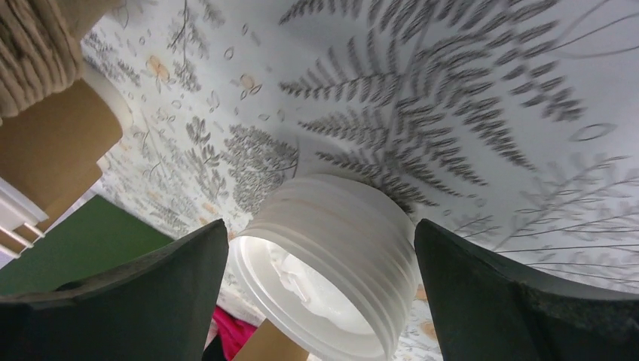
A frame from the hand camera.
- Could you estimate how far the surface at [177, 158] is from the camera (millimetres)? Roughly is fine.
- 252 millimetres
- Depth estimate for the surface at [346, 38], please. I need it in millimetres. Roughly is fine.
- 110 millimetres
- From where the camera is, is the surface at [142, 274] the more distant one compared to the surface at [375, 138]?
- no
- How much farther away does the surface at [19, 185] sit than the surface at [579, 28] (millimetres)? Roughly is fine.
- 103 millimetres
- Report the depth value at the surface at [221, 211]. I need it in millimetres. Roughly is fine.
- 284 millimetres
- If you measured straight from the surface at [177, 158] to the surface at [346, 38] with a ruler, what would you get (millimetres)? Roughly is fine.
- 189 millimetres
